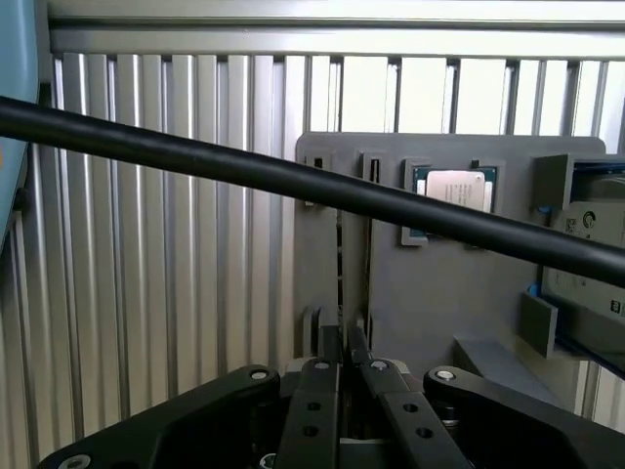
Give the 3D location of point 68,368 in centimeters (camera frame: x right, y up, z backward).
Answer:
(-19.4, -10.3, -30.3)

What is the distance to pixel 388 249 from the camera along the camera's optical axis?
271 mm

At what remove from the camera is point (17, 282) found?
29.6 centimetres

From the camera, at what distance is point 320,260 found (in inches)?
10.85

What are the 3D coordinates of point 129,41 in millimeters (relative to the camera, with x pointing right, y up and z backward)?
(-129, 139, -269)

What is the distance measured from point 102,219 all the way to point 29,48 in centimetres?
11.6

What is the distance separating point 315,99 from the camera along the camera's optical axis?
0.267m

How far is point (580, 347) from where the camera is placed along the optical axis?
222 millimetres

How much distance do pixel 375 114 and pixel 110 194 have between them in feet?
0.660

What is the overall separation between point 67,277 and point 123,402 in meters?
0.108

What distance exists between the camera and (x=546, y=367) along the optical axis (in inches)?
10.87

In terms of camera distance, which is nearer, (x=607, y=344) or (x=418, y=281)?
(x=607, y=344)

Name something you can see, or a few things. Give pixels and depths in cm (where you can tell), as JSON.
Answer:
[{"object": "processor chip", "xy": [453, 186], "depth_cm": 24.9}, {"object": "black cable", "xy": [195, 156]}, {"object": "ram", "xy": [339, 275]}]

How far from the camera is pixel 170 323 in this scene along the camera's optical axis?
0.963 ft

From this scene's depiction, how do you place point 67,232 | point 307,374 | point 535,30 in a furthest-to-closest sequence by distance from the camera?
point 67,232, point 535,30, point 307,374

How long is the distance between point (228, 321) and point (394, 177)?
6.36 inches

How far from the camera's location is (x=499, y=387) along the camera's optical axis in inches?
3.91

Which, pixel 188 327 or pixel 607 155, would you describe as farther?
pixel 188 327
